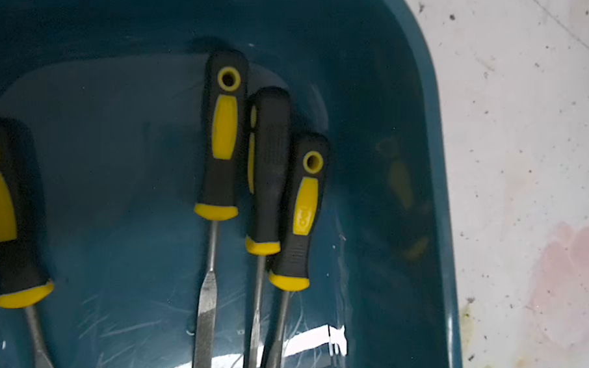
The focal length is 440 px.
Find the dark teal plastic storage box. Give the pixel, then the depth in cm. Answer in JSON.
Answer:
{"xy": [430, 160], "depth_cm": 13.5}

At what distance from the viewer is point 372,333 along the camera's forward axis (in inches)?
7.29

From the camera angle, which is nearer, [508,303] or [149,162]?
[149,162]

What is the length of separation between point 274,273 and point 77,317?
0.252 ft

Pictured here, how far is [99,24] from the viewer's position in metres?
0.16

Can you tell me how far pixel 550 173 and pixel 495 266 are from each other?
0.183 feet

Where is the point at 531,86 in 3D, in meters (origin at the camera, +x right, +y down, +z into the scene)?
(0.123, -0.047, 0.222)

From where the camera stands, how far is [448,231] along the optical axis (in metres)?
0.14

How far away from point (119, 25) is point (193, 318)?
0.11 meters

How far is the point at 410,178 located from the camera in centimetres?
14.5

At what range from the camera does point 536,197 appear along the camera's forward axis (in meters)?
0.23

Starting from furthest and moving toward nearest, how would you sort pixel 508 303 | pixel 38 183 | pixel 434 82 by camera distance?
pixel 508 303 > pixel 38 183 > pixel 434 82

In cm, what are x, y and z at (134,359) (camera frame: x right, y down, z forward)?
(-6.4, 6.6, 17.8)

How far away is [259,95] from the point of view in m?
0.17

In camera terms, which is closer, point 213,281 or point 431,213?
point 431,213

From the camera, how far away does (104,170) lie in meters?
0.17

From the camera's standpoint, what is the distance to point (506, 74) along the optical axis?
8.57 inches

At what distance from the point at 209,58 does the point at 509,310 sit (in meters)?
0.19
